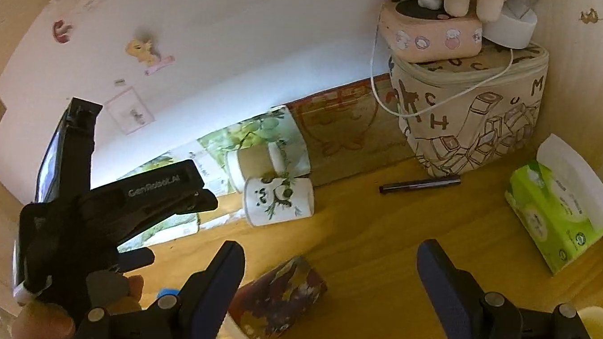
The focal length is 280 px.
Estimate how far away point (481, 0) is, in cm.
21.0
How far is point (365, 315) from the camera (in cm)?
27.6
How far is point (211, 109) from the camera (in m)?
0.37
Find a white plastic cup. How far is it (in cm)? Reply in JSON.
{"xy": [274, 200], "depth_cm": 34.2}
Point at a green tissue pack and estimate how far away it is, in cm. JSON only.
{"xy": [565, 206], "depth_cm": 21.6}
